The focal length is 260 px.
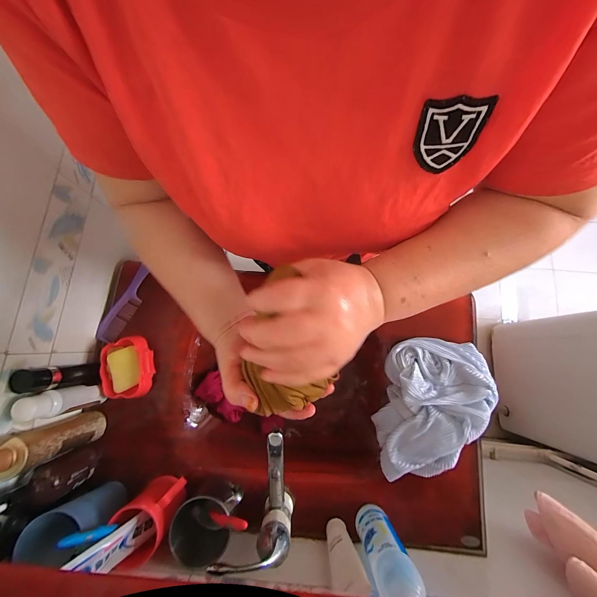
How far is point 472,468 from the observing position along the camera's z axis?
19.80 inches

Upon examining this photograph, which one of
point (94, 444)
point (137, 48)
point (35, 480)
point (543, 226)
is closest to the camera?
point (137, 48)

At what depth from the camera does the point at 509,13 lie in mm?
133

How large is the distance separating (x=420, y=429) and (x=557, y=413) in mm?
938

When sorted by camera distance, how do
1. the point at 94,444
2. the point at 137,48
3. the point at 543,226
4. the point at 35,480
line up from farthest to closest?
the point at 94,444 → the point at 35,480 → the point at 543,226 → the point at 137,48

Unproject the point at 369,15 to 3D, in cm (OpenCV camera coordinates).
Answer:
(4.0, -16.0, 14.5)

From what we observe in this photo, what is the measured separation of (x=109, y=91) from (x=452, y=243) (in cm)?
28.9

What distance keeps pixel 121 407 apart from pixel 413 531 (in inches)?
24.51

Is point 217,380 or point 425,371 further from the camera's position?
point 217,380

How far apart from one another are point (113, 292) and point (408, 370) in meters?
0.650

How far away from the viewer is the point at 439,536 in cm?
47.1

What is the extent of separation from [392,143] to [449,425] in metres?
0.500

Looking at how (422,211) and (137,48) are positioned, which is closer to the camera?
(137,48)

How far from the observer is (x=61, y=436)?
1.366ft

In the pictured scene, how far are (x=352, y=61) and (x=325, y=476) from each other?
2.054 ft

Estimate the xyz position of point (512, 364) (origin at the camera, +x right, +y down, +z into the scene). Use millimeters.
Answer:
(1004, 310, 1205)

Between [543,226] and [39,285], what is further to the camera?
[39,285]

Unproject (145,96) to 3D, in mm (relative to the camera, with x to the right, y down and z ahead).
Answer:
(-102, -134, 171)

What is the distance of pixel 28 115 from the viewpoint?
38.1cm

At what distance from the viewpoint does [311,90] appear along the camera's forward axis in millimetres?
175

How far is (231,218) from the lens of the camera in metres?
0.244

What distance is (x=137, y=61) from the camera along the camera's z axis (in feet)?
0.516

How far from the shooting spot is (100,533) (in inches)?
14.30
